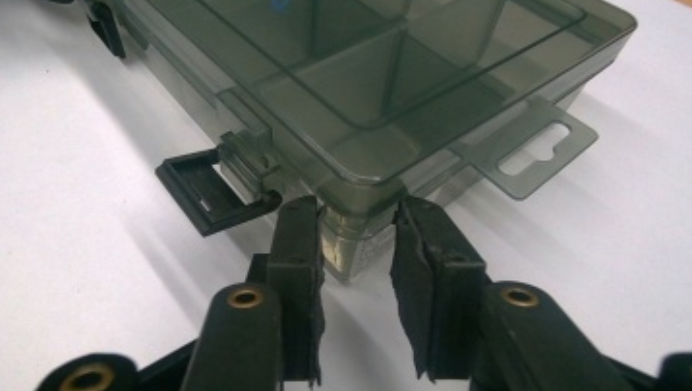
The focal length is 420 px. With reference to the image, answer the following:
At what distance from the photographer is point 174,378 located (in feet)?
0.193

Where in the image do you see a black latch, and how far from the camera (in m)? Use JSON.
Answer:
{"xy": [207, 194], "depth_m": 0.108}

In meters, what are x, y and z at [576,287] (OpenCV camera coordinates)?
(0.076, 0.030, 0.142)

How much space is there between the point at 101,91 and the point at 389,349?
157mm

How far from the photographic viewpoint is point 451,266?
0.071 m

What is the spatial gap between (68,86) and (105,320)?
0.370 ft

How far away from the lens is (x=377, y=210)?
0.296 ft

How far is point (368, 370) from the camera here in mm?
119

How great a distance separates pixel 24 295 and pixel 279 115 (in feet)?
0.329

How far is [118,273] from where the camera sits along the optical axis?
12.9cm

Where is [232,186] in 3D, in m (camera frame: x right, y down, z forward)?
(-0.028, -0.002, 0.101)

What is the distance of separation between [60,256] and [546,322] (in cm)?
13.9

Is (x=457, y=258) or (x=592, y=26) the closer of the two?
(x=457, y=258)

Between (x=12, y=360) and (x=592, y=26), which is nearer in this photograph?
(x=12, y=360)

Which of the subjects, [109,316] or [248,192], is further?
[109,316]

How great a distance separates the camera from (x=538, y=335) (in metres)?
0.060

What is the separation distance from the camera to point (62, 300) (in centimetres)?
12.1

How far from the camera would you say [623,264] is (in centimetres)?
14.9
